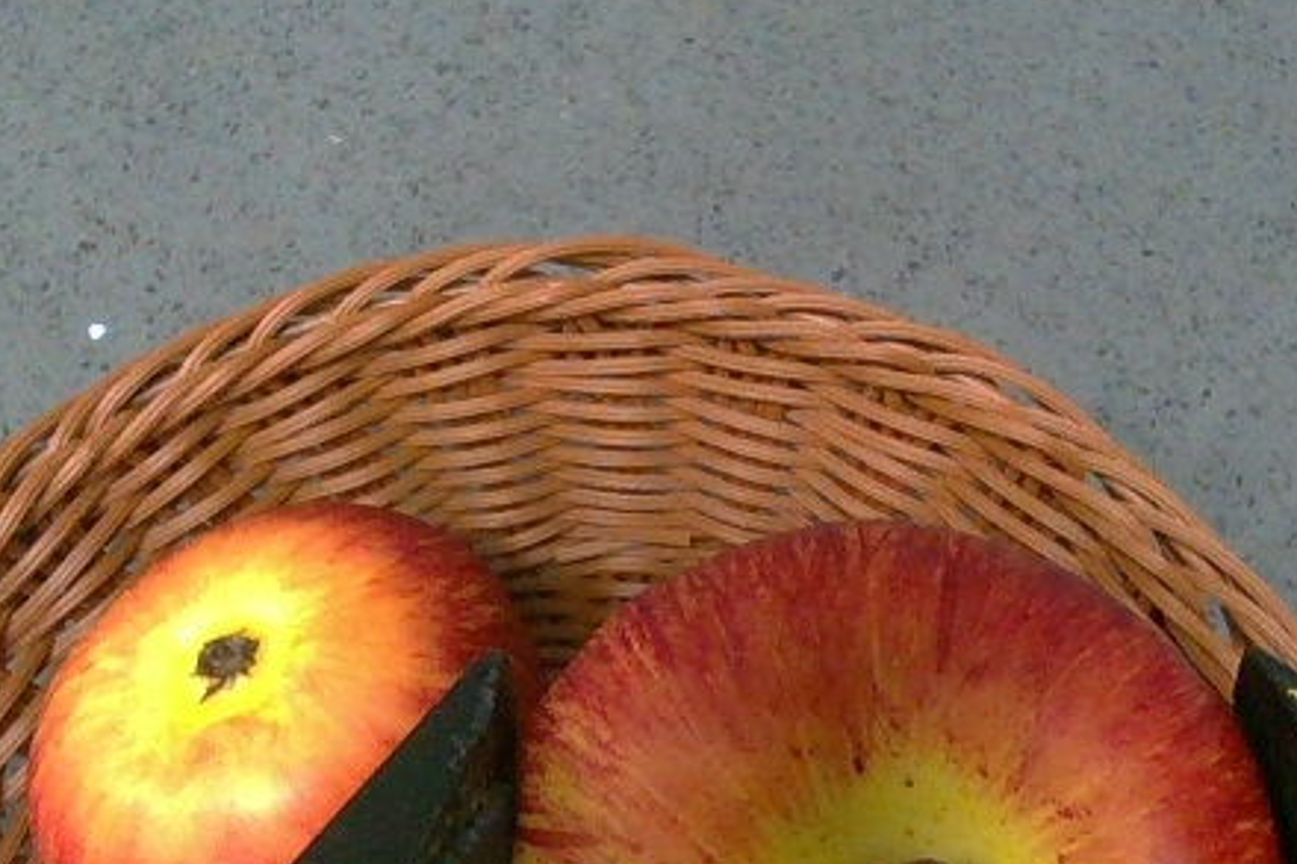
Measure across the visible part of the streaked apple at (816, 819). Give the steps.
Physical size ~ 5.4 cm
Opposite edges: (523, 819), (1268, 819)
Size in the image = 1268 - 523 = 745 px
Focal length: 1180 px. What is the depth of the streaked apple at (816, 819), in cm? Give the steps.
Distance = focal length * physical size / size in the image = 1180 * 5.4 / 745 = 8.6 cm
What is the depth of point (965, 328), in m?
0.290
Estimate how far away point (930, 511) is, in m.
0.213
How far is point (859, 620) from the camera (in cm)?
8.8
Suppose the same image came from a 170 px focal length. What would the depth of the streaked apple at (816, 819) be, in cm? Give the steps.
Distance = focal length * physical size / size in the image = 170 * 5.4 / 745 = 1.2 cm
